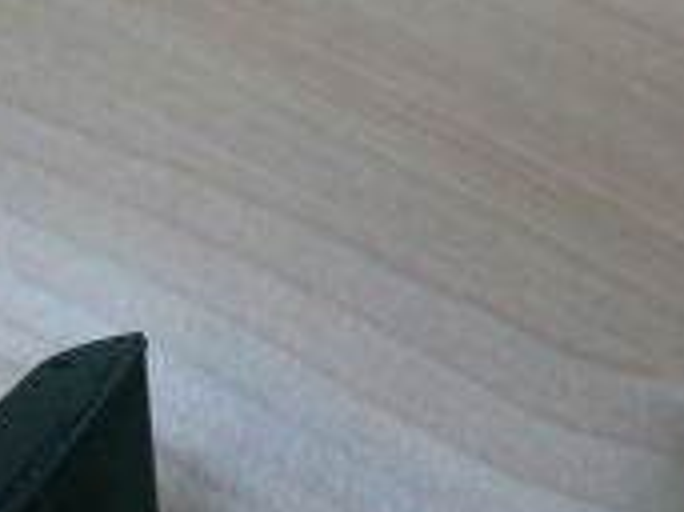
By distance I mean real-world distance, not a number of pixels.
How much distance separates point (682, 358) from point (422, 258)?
0.04 meters

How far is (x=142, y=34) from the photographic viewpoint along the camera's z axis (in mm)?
149

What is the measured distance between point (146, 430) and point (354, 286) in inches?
1.73

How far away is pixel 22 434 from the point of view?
73 mm

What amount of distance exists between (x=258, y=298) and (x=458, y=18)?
6.1cm

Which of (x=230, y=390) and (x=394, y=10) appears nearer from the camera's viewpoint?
(x=230, y=390)

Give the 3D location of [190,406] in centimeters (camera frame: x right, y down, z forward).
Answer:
(-2.0, 2.0, 11.7)

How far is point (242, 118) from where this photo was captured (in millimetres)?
140

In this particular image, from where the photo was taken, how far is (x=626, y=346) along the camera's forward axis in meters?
0.12

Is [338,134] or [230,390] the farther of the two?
[338,134]

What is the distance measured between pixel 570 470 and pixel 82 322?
0.07m

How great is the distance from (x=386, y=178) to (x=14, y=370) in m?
0.06

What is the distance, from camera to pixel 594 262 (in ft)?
0.42

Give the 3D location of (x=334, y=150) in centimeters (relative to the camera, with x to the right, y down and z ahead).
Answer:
(-0.1, -1.6, 13.7)

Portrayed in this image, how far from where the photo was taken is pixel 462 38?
0.15m

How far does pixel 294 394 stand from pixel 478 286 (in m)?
0.03

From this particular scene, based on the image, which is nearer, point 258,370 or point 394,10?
point 258,370

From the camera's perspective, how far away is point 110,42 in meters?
0.15

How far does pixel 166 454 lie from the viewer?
116 millimetres

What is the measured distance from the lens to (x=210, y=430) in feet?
0.38

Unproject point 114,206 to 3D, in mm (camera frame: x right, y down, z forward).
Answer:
(-34, -7, 133)
